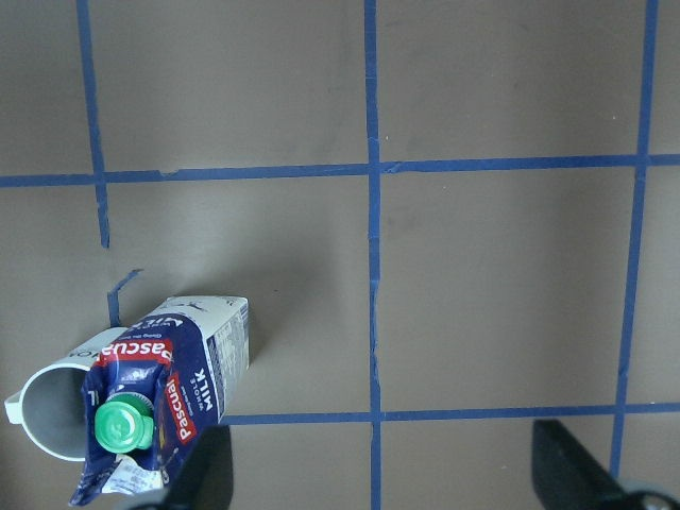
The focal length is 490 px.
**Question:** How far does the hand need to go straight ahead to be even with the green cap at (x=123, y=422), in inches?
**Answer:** About 4.3 inches, forward only.

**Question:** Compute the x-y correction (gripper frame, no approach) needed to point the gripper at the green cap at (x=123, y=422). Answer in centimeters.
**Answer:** It's 13.3 centimeters left and 4.7 centimeters down in the gripper's frame.

